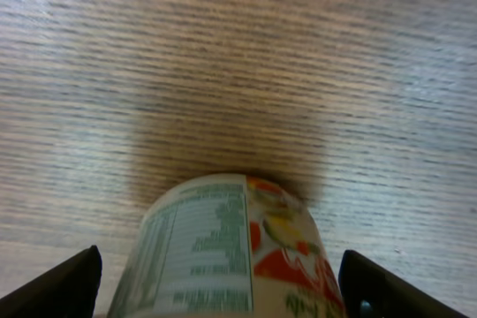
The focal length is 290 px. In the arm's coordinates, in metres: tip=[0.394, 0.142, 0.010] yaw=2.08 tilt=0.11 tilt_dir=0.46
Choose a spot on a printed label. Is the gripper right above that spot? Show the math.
Printed label: at (214, 230)
Spot straight below the gripper: (219, 220)
Offset right in the picture ~ -0.002 m
Offset up in the picture ~ 0.025 m (as if seen from straight overhead; perspective puts the point's pixel below the landing spot)
Picture right, in the arm's axes = (cos(yaw), sin(yaw)) = (cos(2.08), sin(2.08)) = (-0.487, 0.873)
Picture up, in the arm's axes = (-sin(yaw), cos(yaw)) = (-0.873, -0.487)
Move = offset right * picture right + offset up * picture up = -0.002 * (-0.487, 0.873) + 0.025 * (-0.873, -0.487) = (-0.021, -0.014) m
New position = tip + move = (0.394, 0.142) + (-0.021, -0.014) = (0.373, 0.128) m
Distance to move = sqrt((-0.021)**2 + (-0.014)**2) = 0.025 m
Lined up (within 0.02 m)? 0.025 >= 0.02, so no
